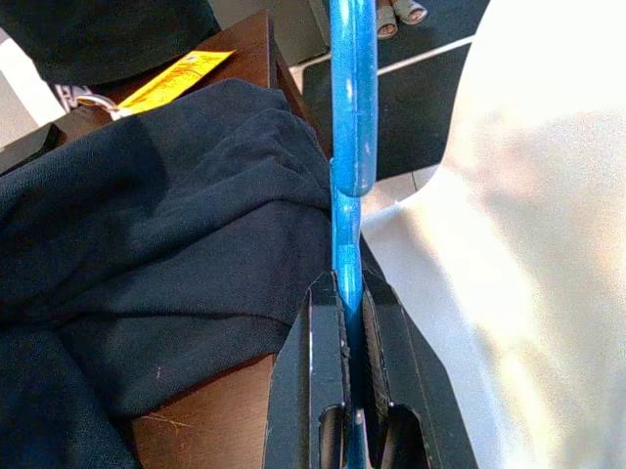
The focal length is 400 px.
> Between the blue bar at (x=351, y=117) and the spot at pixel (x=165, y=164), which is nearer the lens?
The blue bar at (x=351, y=117).
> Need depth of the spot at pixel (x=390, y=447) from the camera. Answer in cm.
6.8 cm.
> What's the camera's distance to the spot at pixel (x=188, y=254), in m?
0.207 m.
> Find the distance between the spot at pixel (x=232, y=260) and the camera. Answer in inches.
7.6 in.
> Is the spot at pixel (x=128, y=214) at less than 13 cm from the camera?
No.
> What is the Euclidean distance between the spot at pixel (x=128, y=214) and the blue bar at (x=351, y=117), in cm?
18.6 cm.
